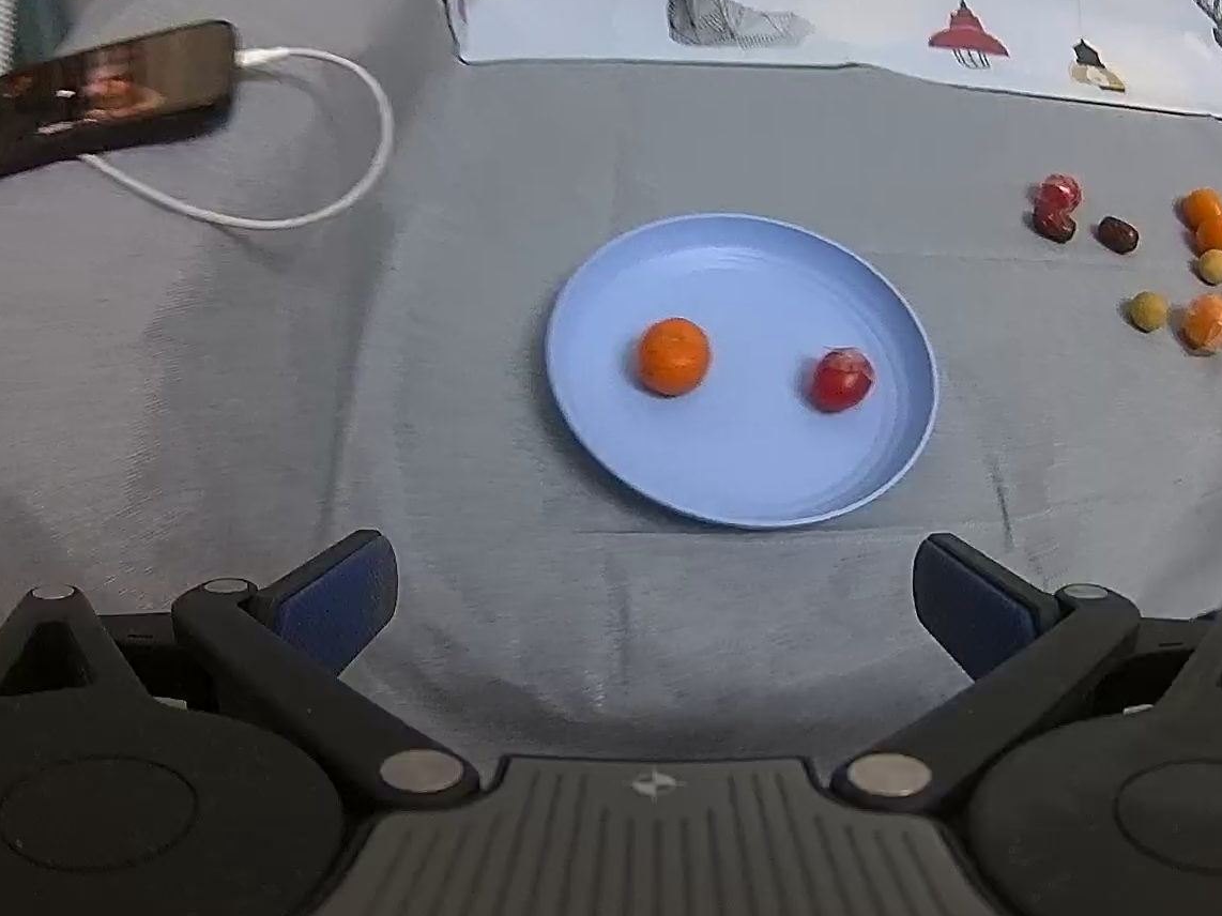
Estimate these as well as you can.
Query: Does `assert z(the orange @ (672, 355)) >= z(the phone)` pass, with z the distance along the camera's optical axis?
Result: yes
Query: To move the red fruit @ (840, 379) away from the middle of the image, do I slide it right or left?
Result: right
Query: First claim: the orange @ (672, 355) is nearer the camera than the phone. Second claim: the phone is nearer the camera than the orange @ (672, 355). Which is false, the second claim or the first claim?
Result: the first claim
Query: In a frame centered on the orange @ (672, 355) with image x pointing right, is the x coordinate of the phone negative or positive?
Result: negative
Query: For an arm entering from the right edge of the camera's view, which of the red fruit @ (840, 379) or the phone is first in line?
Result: the red fruit
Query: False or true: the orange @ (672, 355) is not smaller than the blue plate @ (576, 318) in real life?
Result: false
